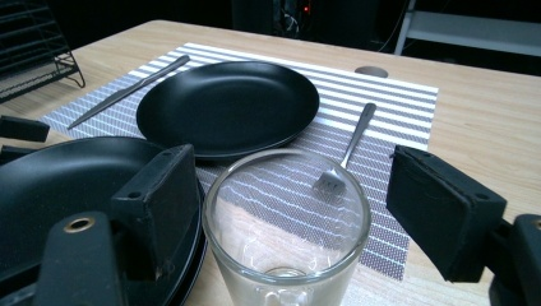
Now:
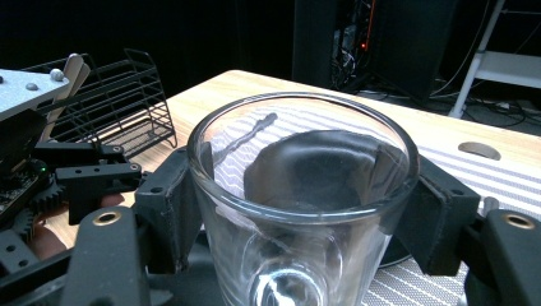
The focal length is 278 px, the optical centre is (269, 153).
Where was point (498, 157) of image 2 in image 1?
[386, 75]
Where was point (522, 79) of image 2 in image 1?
[445, 37]
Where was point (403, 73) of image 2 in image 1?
[344, 35]
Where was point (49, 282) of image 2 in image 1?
on the gripper
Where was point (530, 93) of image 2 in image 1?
[454, 52]
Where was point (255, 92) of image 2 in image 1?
[176, 38]
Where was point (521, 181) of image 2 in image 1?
[398, 91]
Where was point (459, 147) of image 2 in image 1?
[356, 70]
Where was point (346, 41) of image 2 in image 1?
[288, 4]
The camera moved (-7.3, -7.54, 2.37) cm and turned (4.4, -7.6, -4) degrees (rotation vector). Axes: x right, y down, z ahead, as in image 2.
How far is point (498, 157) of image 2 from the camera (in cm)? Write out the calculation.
In image 1: (386, 75)
Lens distortion: small
With the camera's turn undone = (386, 75) rotated by (-4.4, 7.6, 4) degrees = (434, 103)
Disparity in x = 434 - 498 = -64 px
Pixels from centre = 434 - 269 = 165 px
Depth = (focal length · move right - pixels from centre · move ahead) / disparity = (278 · (-7.3) - 165 · 2.37) / (-64) = (-2029.4 - 391.05) / (-64) = -2420.45 / (-64) = 37.8 cm
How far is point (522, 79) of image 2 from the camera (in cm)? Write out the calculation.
In image 1: (445, 37)
Lens distortion: small
With the camera's turn undone = (445, 37) rotated by (-4.4, 7.6, 4) degrees = (503, 66)
Disparity in x = 503 - 522 = -19 px
Pixels from centre = 503 - 269 = 234 px
Depth = (focal length · move right - pixels from centre · move ahead) / disparity = (278 · (-7.3) - 234 · 2.37) / (-19) = (-2029.4 - 554.58) / (-19) = -2583.98 / (-19) = 136.0 cm
